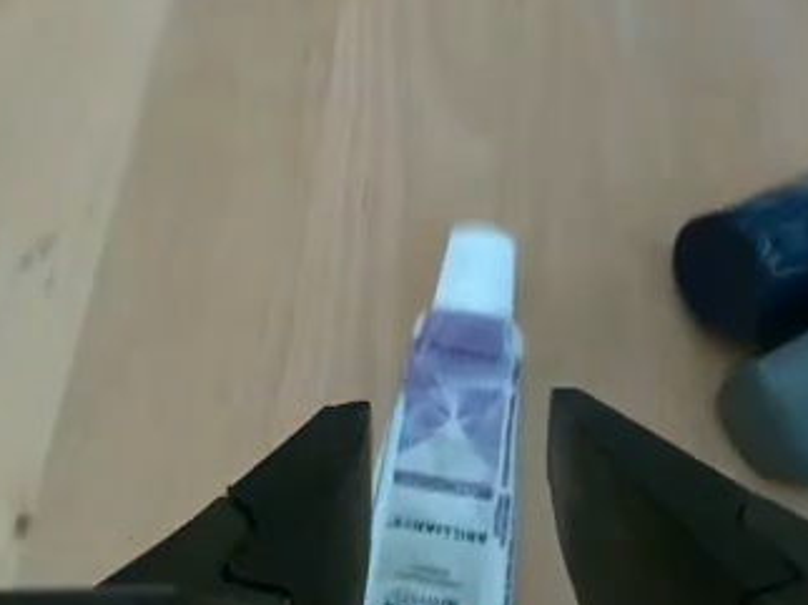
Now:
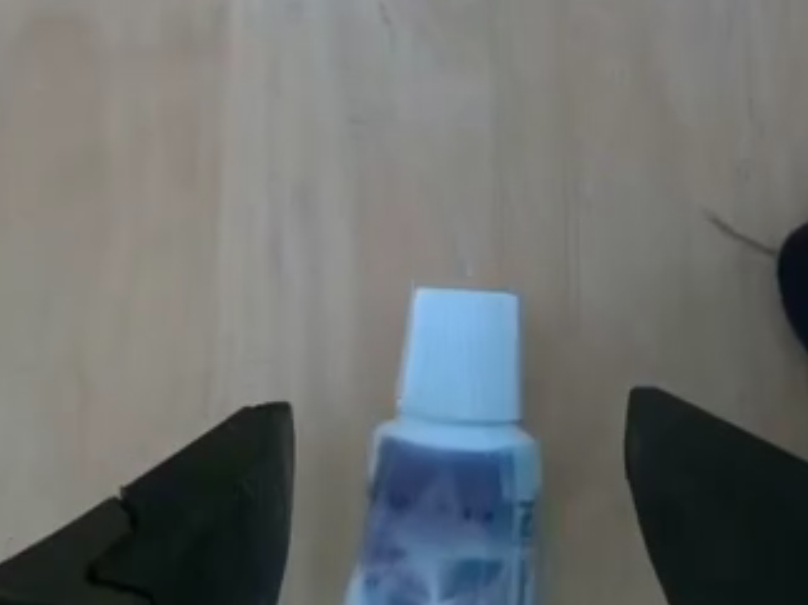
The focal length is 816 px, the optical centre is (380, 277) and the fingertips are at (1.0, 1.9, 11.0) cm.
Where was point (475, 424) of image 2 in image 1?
[486, 310]
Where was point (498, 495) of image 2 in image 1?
[501, 347]
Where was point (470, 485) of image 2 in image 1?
[482, 339]
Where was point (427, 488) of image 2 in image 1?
[455, 341]
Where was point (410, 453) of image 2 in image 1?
[445, 318]
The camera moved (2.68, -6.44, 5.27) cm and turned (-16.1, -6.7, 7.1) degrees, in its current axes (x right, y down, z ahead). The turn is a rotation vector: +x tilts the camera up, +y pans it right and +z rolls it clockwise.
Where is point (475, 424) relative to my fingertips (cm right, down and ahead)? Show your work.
Match in image 1: (486, 310)
Lens distortion: small
With the camera's turn undone = (486, 310) rotated by (16.1, 6.7, -7.1) degrees = (579, 55)
Shift in y = 55 - 424 = -369 px
Pixels from centre = 55 - 277 = -222 px
Depth = (focal length · move down - pixels from centre · move ahead) / shift = (816 · (-6.44) - (-222) · 5.27) / (-369) = (-5255.04 - (-1169.94)) / (-369) = -4085.1 / (-369) = 11.1 cm
Right of the camera = (x - centre x) · depth / focal length = (475 - 380) · 11.1 / 816 = 1.3 cm
Down from the camera = (y - centre y) · depth / focal length = (424 - 277) · 11.1 / 816 = 2.0 cm
Offset = (right, down, depth) - fingertips = (1.3, 2.0, 11.1) - (1.0, 1.9, 11.0) = (0.3, 0.1, 0.1) cm
Between the fingers? yes
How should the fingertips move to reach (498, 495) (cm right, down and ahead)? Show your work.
Match in image 1: (501, 347)
Lens distortion: small
With the camera's turn undone = (501, 347) rotated by (16.1, 6.7, -7.1) degrees = (598, 92)
Shift in y = 92 - 495 = -403 px
Pixels from centre = 92 - 277 = -185 px
Depth = (focal length · move down - pixels from centre · move ahead) / shift = (816 · (-6.44) - (-185) · 5.27) / (-403) = (-5255.04 - (-974.95)) / (-403) = -4280.09 / (-403) = 10.6 cm
Right of the camera = (x - centre x) · depth / focal length = (498 - 380) · 10.6 / 816 = 1.5 cm
Down from the camera = (y - centre y) · depth / focal length = (495 - 277) · 10.6 / 816 = 2.8 cm
Offset = (right, down, depth) - fingertips = (1.5, 2.8, 10.6) - (1.0, 1.9, 11.0) = (0.5, 0.9, -0.4) cm
Between the fingers? yes
